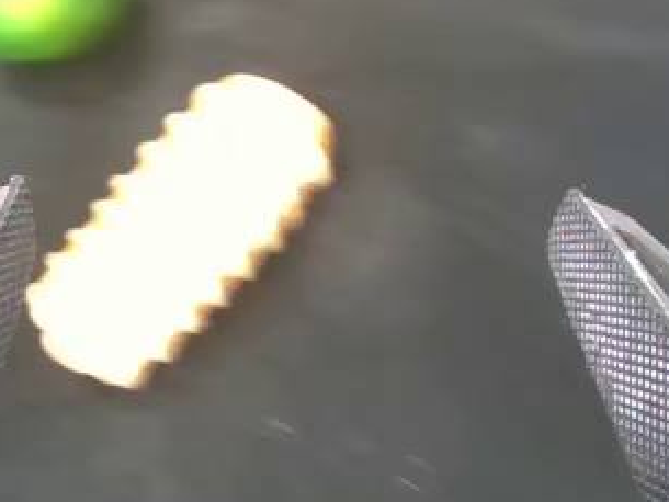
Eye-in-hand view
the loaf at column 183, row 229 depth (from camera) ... 0.288 m.
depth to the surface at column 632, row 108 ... 0.326 m.
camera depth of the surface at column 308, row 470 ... 0.271 m.
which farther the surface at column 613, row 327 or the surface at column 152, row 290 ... The surface at column 152, row 290.
